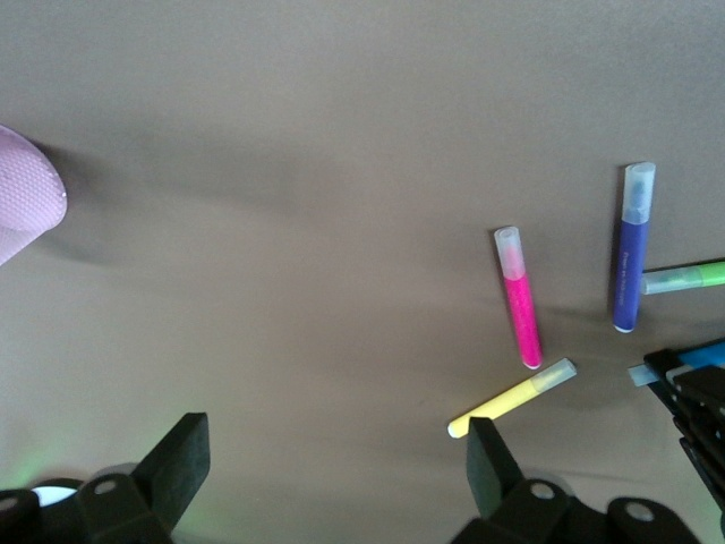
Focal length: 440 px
Looking down the gripper's axis, the fingertips are behind the blue marker located at (638, 175) by 10 centimeters.
Depth-wise, along the approach, the pink marker located at (506, 237) lies in front of the fingers by 13 centimeters.
With respect to the gripper tips, the lateral displacement of the pink marker located at (506, 237) is 10 centimeters right.
